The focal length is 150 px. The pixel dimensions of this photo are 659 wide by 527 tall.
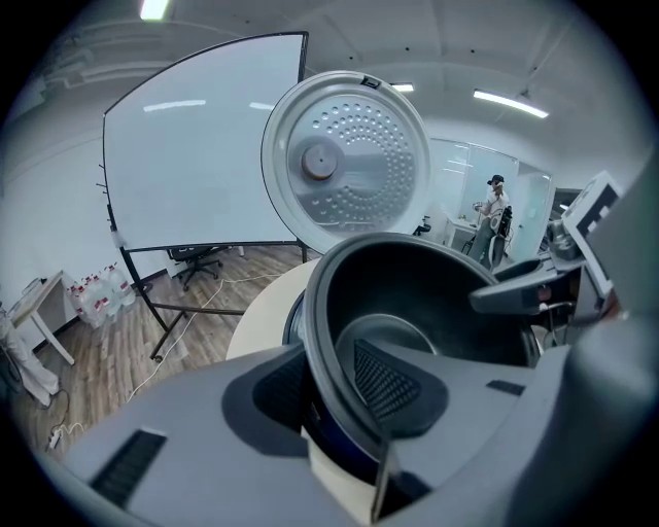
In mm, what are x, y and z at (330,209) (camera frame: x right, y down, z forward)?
(1, -75, 197)

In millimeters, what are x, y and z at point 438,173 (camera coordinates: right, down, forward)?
(2322, -1990, 2634)

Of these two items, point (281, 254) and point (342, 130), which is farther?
point (281, 254)

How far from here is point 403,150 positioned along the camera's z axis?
19.2 cm

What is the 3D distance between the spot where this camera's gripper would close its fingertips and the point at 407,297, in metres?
0.09

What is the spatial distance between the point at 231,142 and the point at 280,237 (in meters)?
0.41

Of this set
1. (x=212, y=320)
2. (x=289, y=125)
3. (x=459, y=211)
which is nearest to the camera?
(x=289, y=125)

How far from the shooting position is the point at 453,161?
2.35 meters

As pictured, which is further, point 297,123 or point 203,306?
point 203,306

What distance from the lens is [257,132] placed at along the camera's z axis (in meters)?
0.41

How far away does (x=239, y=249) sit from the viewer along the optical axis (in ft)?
7.53

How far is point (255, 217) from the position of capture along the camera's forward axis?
571mm

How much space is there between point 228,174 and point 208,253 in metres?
2.32

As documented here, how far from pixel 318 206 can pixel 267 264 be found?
2.13 metres

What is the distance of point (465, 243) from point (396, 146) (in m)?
3.50

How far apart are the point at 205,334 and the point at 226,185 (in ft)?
4.16

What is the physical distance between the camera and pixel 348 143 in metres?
0.17

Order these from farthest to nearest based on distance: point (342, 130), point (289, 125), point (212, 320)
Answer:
1. point (212, 320)
2. point (342, 130)
3. point (289, 125)

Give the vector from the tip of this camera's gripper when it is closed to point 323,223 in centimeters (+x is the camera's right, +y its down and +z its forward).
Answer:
(-1.6, -11.0, 9.2)

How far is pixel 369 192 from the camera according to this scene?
0.20 meters

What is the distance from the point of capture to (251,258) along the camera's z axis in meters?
2.23

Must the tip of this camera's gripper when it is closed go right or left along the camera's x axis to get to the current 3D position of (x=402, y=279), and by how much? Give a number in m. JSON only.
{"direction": "right", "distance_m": 0.066}

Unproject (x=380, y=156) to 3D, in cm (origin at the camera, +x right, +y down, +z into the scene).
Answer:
(7.2, -15.4, 18.7)

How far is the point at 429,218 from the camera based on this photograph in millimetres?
3108

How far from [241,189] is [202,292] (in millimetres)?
1619

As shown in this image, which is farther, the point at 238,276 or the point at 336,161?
the point at 238,276

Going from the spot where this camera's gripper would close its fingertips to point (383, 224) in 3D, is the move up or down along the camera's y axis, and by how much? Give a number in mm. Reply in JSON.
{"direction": "up", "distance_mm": 119}
